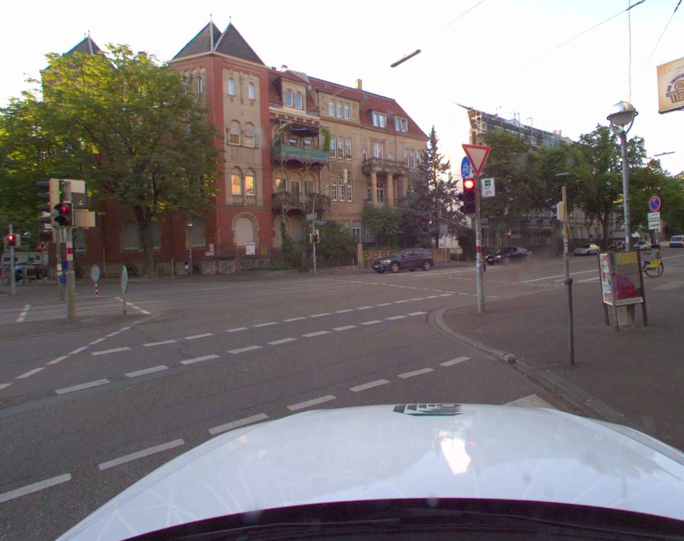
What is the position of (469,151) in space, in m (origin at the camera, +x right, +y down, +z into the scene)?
(2.95, -2.70, 9.00)

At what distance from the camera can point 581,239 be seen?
5346 centimetres

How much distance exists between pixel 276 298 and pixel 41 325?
5.80 meters

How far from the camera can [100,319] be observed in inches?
469

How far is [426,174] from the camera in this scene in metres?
38.4

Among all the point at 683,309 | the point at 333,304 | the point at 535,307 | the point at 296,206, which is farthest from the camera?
the point at 296,206

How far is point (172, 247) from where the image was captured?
36.3 metres

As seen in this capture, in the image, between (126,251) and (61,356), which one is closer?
(61,356)

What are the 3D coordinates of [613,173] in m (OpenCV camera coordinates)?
(31.71, -11.11, 42.87)

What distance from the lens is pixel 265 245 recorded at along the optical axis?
3581cm

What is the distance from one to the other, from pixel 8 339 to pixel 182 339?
3.74m

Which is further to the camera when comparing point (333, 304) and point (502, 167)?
point (502, 167)

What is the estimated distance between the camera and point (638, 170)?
44.2 meters

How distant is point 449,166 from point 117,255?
1167 inches

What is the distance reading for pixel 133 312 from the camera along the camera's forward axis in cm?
1313

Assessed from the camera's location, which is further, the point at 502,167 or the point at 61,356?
the point at 502,167

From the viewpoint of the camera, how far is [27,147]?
30345mm

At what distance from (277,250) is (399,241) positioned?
11.3 metres

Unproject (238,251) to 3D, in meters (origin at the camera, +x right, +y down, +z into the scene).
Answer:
(-7.77, -1.56, 34.67)

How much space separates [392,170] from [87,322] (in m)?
32.9

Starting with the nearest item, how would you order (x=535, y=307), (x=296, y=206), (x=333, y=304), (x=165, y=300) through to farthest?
(x=535, y=307) → (x=333, y=304) → (x=165, y=300) → (x=296, y=206)

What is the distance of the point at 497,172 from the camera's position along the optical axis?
122 feet

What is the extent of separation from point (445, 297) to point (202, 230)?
86.7 feet
